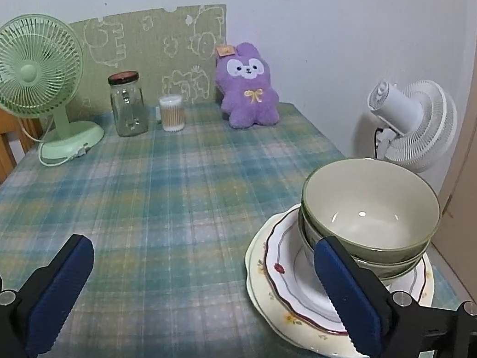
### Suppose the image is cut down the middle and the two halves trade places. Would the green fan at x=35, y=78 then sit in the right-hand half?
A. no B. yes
B

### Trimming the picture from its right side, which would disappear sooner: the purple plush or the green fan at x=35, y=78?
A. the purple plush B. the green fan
A

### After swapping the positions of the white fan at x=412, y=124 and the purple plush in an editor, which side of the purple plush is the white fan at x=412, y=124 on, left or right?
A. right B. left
B

